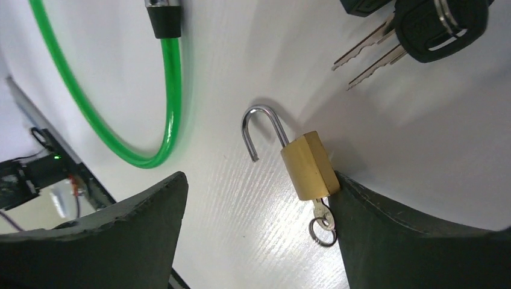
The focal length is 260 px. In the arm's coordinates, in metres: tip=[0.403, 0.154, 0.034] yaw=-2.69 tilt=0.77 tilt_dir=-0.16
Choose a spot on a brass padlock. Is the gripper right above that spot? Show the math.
Brass padlock: at (304, 155)
Where the gripper would land: (282, 157)
Error right in the picture ≈ 0.028 m
Error up in the picture ≈ 0.022 m
Picture right, in the arm's axes = (cos(yaw), sin(yaw)) = (cos(-2.69), sin(-2.69)) = (-0.900, -0.436)
Picture up, in the arm's axes = (-sin(yaw), cos(yaw)) = (0.436, -0.900)
Move = error right × picture right + error up × picture up = 0.028 × (-0.900, -0.436) + 0.022 × (0.436, -0.900) = (-0.016, -0.032) m
Target = tip + move = (0.403, 0.154) + (-0.016, -0.032) = (0.387, 0.122) m
Distance to move = √((-0.016)² + (-0.032)²) = 0.036 m
Lined up (within 0.02 m)? 0.036 ≥ 0.02, so no
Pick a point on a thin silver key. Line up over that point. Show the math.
Thin silver key: at (384, 31)
Where the gripper would land: (282, 157)
Error right in the picture ≈ 0.050 m
Error up in the picture ≈ 0.077 m
Picture right, in the arm's axes = (cos(yaw), sin(yaw)) = (cos(-2.69), sin(-2.69)) = (-0.900, -0.436)
Picture up, in the arm's axes = (-sin(yaw), cos(yaw)) = (0.436, -0.900)
Move = error right × picture right + error up × picture up = 0.050 × (-0.900, -0.436) + 0.077 × (0.436, -0.900) = (-0.011, -0.091) m
Target = tip + move = (0.403, 0.154) + (-0.011, -0.091) = (0.392, 0.063) m
Distance to move = √((-0.011)² + (-0.091)²) = 0.092 m
Lined up already (within 0.02 m)? 0.092 ≥ 0.02, so no
